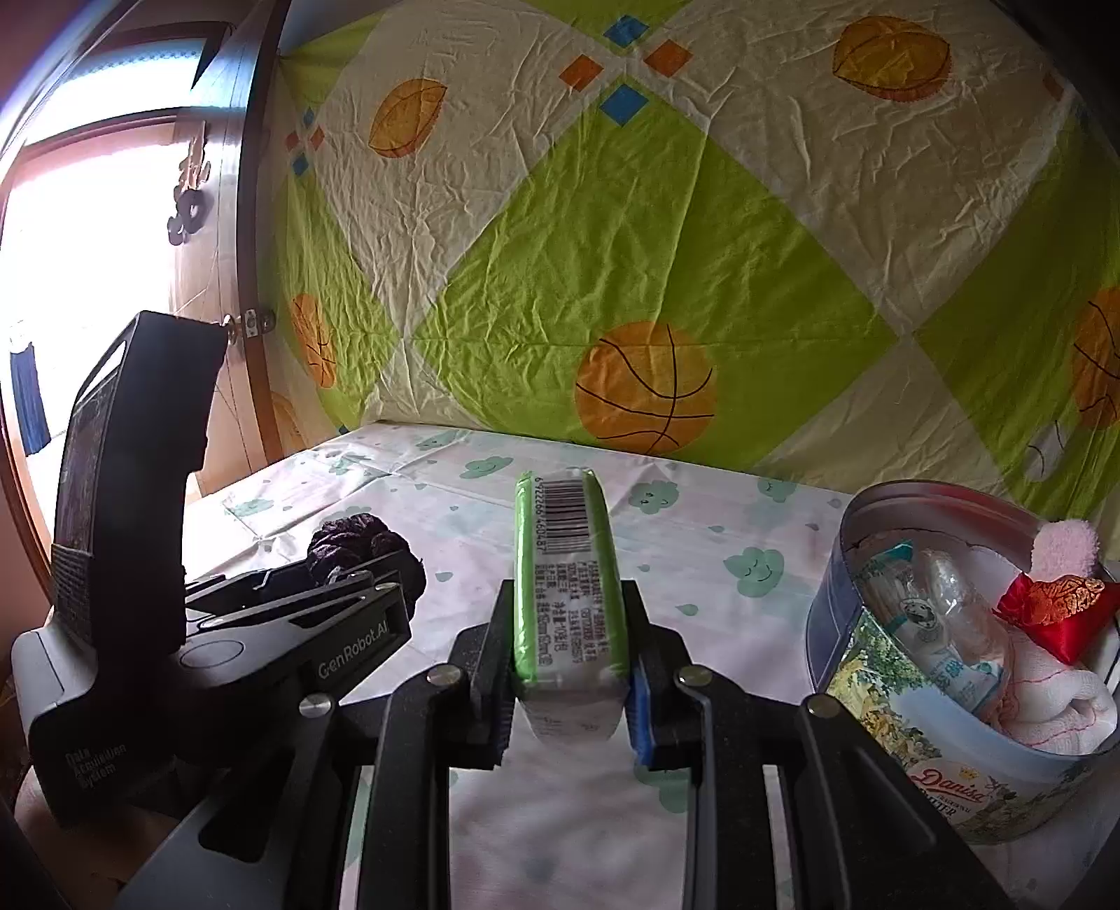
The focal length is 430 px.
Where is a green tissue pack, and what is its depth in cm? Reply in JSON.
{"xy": [569, 620], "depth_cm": 9.1}
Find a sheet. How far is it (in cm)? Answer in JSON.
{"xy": [573, 829], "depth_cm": 12.9}
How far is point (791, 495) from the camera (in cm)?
37.9
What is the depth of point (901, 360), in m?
0.292
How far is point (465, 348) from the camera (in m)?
0.486
